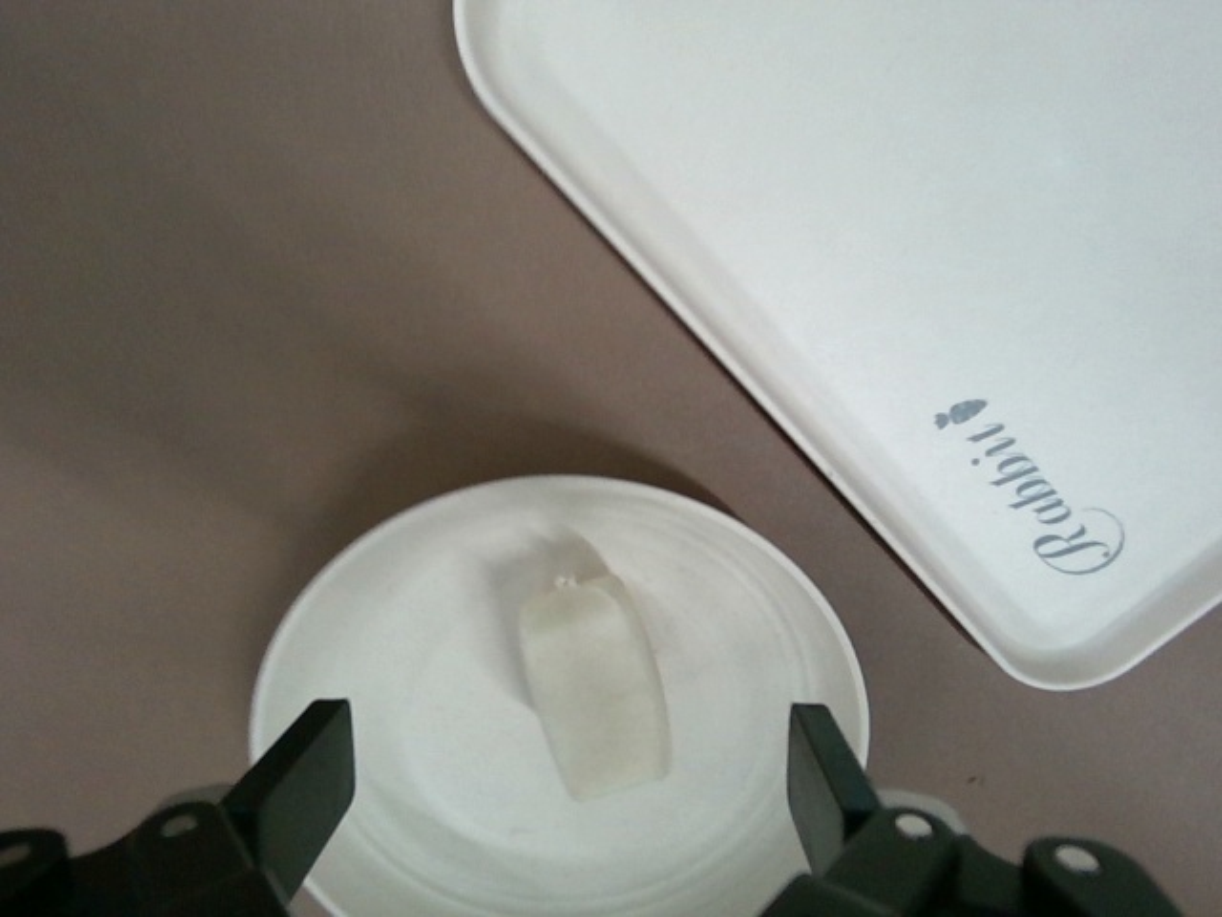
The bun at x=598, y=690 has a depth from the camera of 22.3cm.
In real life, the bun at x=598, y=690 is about 6.7cm long.
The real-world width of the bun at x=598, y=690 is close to 4.1cm.
